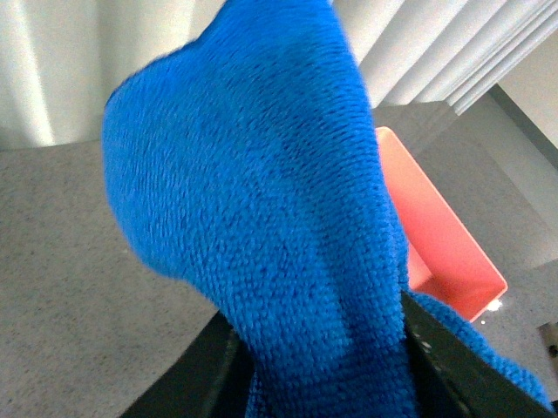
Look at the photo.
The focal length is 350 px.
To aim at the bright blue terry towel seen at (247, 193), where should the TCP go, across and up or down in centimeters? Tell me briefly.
Roughly 1.7 cm to the left and 3.0 cm up.
